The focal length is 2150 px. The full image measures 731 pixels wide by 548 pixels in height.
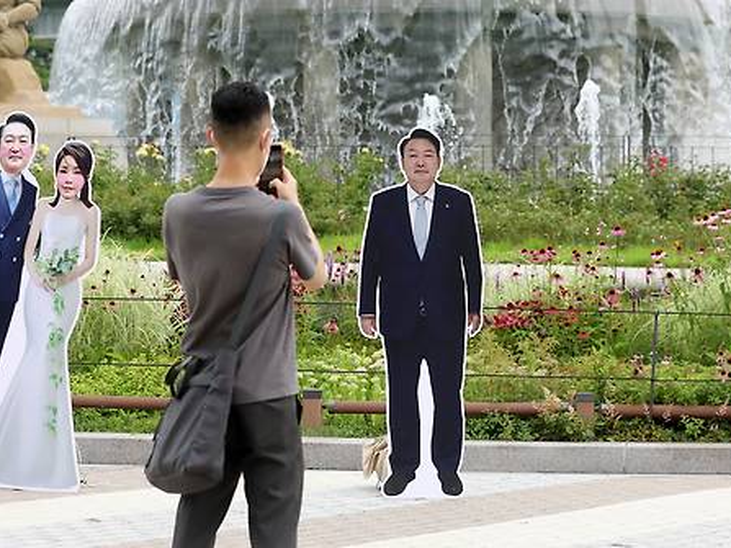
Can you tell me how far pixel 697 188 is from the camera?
22.0m

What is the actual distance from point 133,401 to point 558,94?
1796 centimetres

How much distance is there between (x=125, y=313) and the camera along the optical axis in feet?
44.1

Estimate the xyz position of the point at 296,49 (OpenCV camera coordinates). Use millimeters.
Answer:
(-909, -2965, 28462)

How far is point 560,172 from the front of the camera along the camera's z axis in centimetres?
2413

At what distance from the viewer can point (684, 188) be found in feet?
72.2

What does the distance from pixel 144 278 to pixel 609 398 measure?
3689 mm

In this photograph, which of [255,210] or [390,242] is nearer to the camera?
[255,210]

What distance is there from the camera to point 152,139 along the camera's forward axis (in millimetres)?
30808

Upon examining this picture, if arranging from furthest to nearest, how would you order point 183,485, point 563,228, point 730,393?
point 563,228
point 730,393
point 183,485

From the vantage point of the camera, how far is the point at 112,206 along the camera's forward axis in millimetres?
21006

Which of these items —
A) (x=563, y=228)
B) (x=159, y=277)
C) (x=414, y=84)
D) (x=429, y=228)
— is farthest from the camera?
(x=414, y=84)

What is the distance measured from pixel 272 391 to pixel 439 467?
388cm

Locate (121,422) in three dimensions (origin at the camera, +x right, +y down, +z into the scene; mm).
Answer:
(-1333, 814, 11795)

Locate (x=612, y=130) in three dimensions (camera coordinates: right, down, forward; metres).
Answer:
(3.40, -1.98, 29.47)

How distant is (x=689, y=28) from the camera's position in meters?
30.1

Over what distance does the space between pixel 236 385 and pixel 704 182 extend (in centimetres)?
1635

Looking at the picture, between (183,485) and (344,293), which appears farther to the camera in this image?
(344,293)

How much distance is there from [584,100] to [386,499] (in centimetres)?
1921

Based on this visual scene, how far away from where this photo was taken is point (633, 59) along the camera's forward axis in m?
29.5

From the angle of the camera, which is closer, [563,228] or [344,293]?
[344,293]

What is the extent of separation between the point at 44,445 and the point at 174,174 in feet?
57.5

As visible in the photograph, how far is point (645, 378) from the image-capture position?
1167cm
